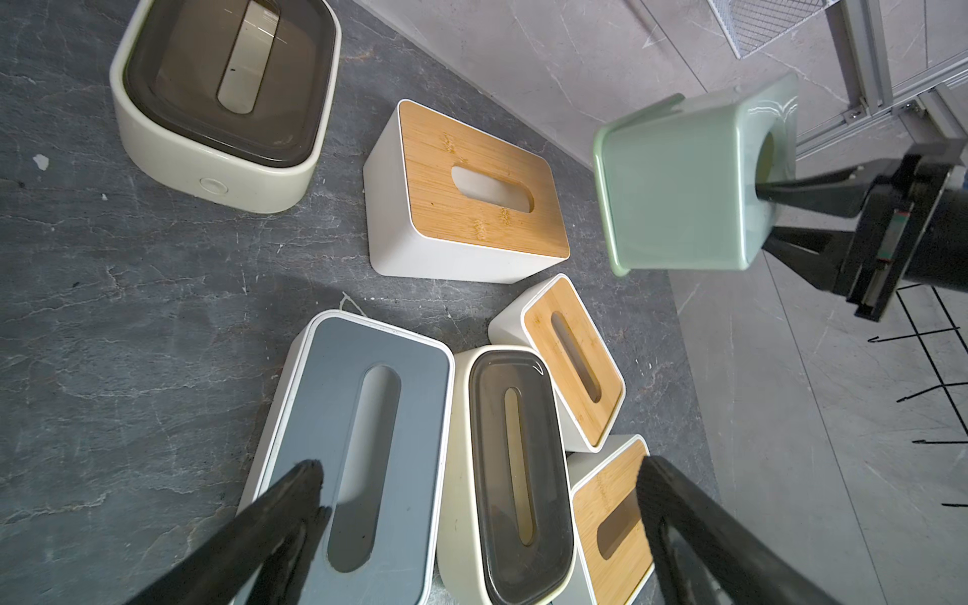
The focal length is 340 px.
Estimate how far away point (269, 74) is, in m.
0.262
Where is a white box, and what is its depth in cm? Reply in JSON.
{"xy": [441, 234], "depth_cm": 29.3}
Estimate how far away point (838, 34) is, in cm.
52.2
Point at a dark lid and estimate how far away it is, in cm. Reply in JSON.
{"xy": [227, 76], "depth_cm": 24.4}
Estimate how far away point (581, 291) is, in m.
0.566
